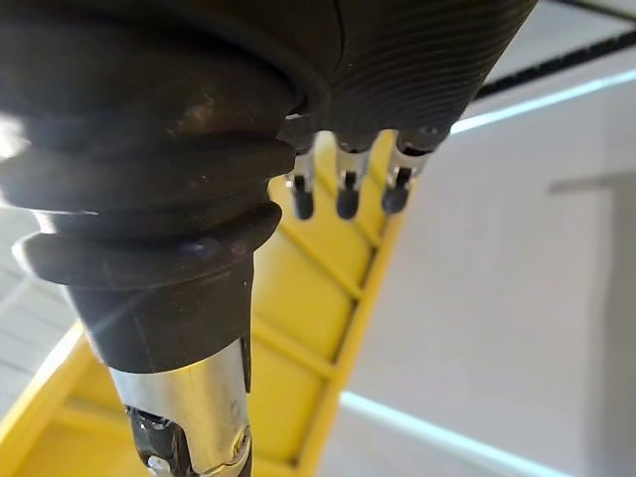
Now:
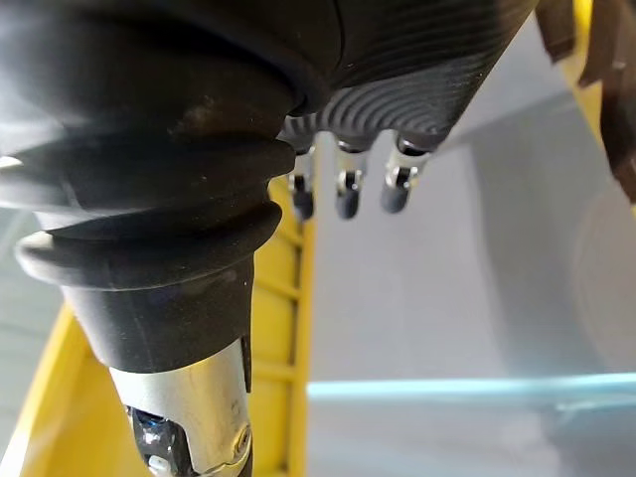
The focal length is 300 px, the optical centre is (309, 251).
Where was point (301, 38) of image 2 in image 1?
on the gripper
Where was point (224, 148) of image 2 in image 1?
on the gripper
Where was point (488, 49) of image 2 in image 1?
on the gripper
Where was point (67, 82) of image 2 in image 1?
on the gripper
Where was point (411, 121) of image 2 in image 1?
on the gripper
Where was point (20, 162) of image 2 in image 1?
moved
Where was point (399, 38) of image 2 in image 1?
on the gripper
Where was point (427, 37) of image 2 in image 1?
on the gripper
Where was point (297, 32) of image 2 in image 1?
on the gripper
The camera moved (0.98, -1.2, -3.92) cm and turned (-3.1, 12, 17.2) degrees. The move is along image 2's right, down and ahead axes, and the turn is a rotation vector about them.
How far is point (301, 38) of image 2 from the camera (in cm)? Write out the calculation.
Same point in image 1: it moves with the camera, so can't triangulate
Estimated depth ~ 5.7 cm
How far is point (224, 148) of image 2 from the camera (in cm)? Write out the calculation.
Same point in image 1: it moves with the camera, so can't triangulate
Estimated depth ~ 6.0 cm
